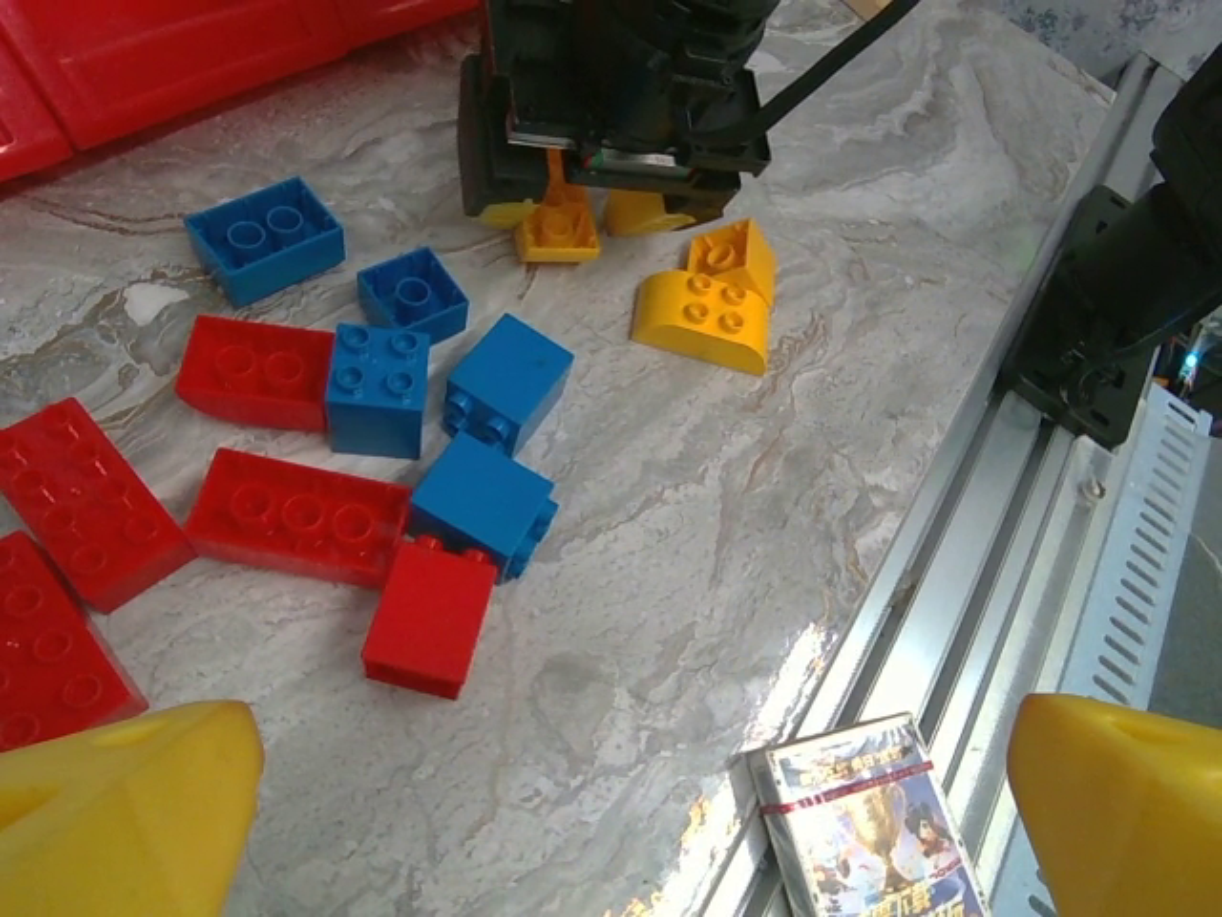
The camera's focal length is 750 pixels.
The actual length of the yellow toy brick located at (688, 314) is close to 6.1cm.
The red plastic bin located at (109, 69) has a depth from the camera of 27.5cm.
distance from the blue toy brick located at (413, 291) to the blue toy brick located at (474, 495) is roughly 9.7cm
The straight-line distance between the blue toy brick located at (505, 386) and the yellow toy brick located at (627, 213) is 11.7cm.
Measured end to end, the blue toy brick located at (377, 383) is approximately 4.6cm.
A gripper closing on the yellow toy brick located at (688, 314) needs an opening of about 3.7cm.
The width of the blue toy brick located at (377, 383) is 3.2cm.
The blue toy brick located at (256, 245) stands 2.3cm high.
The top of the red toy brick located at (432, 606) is 3.2cm above the table.
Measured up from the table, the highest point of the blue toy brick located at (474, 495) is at 3.2cm.
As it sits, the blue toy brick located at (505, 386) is 3.2cm tall.
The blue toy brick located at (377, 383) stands 4.2cm high.
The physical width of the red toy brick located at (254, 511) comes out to 3.4cm.
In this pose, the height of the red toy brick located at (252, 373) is 2.4cm.
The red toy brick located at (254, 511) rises 2.3cm from the table.
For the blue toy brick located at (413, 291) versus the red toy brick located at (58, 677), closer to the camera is the red toy brick.
